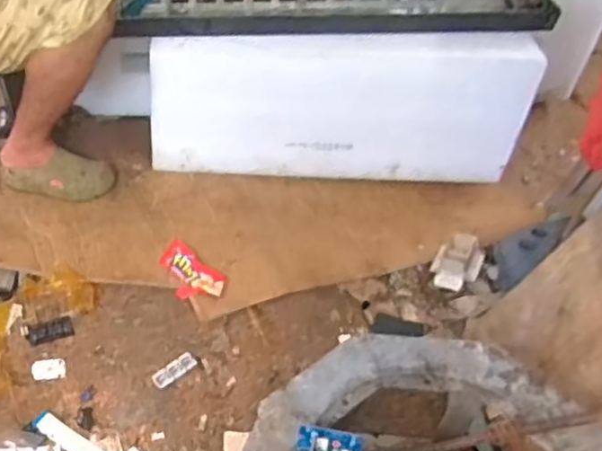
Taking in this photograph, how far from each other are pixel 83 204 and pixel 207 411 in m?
0.586

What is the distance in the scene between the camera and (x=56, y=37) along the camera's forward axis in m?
1.256

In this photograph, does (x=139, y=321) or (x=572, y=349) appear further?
(x=139, y=321)

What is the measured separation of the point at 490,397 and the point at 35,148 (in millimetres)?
1084

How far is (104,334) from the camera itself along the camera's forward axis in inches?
48.78

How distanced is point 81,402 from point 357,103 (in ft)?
3.015

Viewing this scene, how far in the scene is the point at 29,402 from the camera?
43.43 inches

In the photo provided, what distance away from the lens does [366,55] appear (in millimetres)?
1572

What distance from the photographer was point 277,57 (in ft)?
5.019

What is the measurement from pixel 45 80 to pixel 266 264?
0.577 m

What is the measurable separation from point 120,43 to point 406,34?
26.24 inches

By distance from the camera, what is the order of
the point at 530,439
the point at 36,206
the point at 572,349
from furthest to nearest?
the point at 36,206, the point at 572,349, the point at 530,439

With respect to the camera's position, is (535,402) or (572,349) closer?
(535,402)

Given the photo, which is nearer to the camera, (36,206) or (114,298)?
(114,298)

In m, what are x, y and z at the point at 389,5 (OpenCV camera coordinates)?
(0.182, -0.482, 1.623)

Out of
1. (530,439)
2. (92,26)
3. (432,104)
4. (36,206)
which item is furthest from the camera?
(432,104)

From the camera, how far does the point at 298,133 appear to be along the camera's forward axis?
161.4 cm

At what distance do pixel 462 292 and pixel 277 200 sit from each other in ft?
1.486

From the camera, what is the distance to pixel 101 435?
1089mm

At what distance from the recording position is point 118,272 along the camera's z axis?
1.317 metres

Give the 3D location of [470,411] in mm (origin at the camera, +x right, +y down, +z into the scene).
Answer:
(218, 248, 922)

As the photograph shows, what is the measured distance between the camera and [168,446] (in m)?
1.093

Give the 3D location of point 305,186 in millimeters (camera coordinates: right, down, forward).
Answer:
(4, -88, 1620)
